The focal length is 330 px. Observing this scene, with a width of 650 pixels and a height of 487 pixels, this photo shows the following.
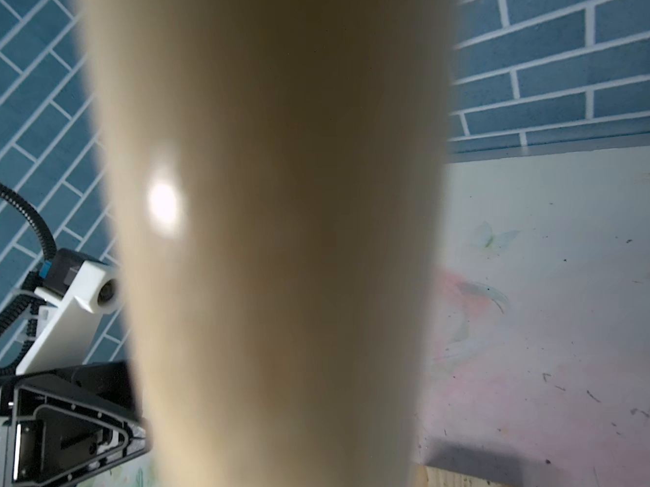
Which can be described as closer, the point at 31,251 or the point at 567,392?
the point at 567,392

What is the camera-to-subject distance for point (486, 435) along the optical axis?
11.89 inches

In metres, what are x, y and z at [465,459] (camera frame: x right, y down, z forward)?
(0.121, 0.179, 0.298)

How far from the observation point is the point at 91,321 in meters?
0.212

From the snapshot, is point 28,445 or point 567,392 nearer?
point 28,445

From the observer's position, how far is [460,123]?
496 mm

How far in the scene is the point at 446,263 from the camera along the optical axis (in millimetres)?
416

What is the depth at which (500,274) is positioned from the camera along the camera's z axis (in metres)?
0.379

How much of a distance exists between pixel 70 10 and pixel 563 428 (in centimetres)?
85.5

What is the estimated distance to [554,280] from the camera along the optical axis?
13.84 inches

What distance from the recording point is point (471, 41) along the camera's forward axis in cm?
40.8

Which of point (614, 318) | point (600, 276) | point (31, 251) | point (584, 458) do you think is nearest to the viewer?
point (584, 458)

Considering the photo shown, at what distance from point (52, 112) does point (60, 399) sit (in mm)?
561

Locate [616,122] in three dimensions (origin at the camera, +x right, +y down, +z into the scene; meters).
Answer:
(0.311, -0.121, 0.417)

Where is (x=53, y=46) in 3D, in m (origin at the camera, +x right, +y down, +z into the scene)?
(-0.463, -0.313, 0.524)

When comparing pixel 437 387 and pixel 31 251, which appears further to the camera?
pixel 31 251

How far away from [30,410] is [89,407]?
3.0 centimetres

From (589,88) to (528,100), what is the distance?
0.173ft

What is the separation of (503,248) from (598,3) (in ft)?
0.702

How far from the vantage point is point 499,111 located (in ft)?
1.514

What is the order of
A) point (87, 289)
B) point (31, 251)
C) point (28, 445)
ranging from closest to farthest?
point (28, 445) < point (87, 289) < point (31, 251)

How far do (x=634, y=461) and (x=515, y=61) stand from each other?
1.190 ft

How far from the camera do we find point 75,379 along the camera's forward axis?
19.2cm
